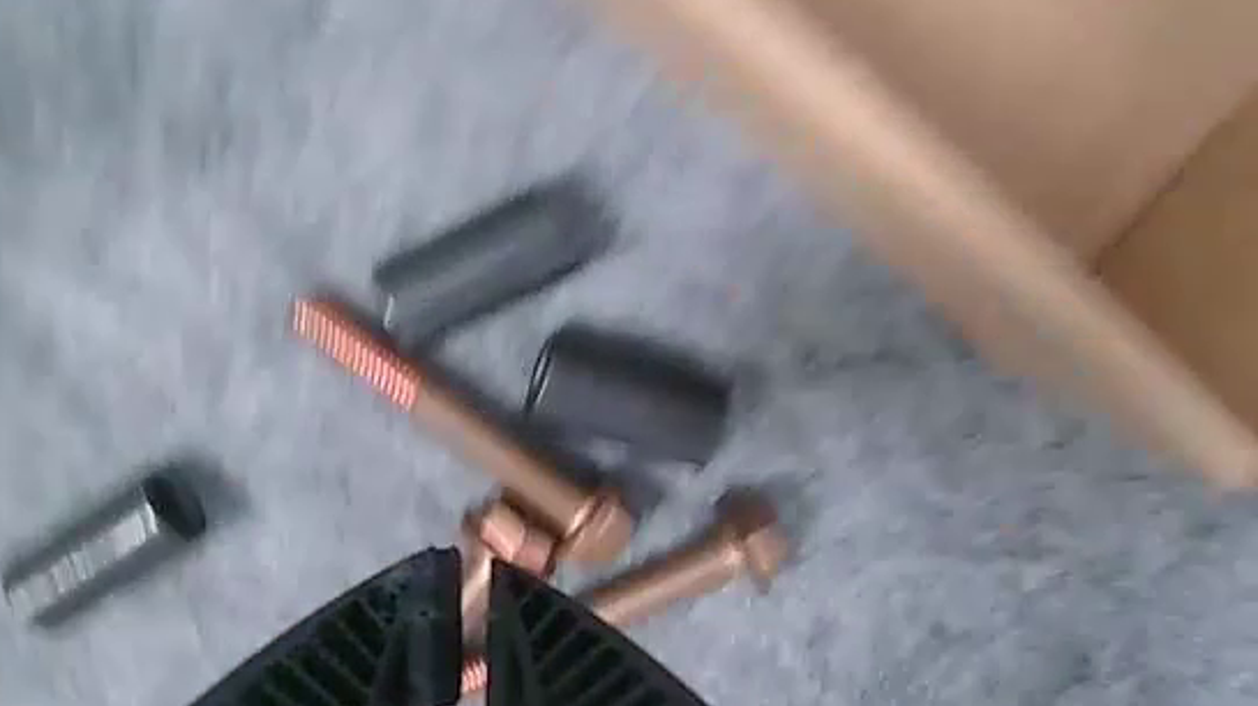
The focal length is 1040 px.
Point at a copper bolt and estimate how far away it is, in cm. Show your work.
Pixel: (594, 522)
Edges: (292, 319), (622, 548)
Size in the image = sqrt((622 - 292)^2 + (548 - 319)^2) = 402 px
Real size ≈ 7.3 cm
Distance from the camera = focal length * real size / size in the image = 1040 * 7.3 / 402 = 18.9 cm
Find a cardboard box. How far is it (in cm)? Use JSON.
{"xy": [1009, 84], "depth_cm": 18.6}
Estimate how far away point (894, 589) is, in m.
0.214
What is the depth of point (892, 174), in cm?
12.3
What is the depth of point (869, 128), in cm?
12.1
